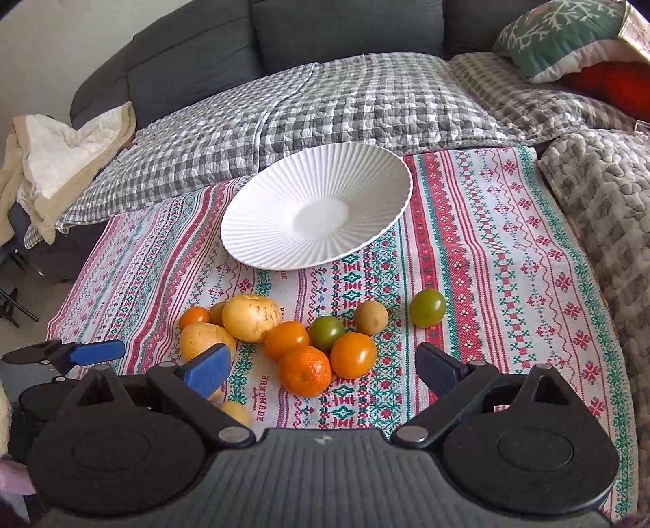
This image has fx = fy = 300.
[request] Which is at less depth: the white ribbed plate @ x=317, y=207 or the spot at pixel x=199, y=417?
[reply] Of the two, the white ribbed plate @ x=317, y=207 and the spot at pixel x=199, y=417, the one nearest the camera is the spot at pixel x=199, y=417.
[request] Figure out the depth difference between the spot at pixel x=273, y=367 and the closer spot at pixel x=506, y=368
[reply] How much farther the spot at pixel x=273, y=367 is than the spot at pixel x=506, y=368 from the camera: 6.2 centimetres.
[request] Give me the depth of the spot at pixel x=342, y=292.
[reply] The spot at pixel x=342, y=292 has a depth from the camera of 27.3 centimetres.
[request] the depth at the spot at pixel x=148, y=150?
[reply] From the lens, the spot at pixel x=148, y=150 is about 59.4 centimetres away.
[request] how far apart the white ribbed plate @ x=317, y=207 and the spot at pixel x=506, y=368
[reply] Between the white ribbed plate @ x=317, y=207 and the spot at pixel x=506, y=368, the distance is 26.7 centimetres.
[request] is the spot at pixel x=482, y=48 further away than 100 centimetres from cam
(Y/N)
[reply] N
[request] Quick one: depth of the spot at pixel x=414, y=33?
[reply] In this image, the depth of the spot at pixel x=414, y=33 is roughly 58.8 centimetres.
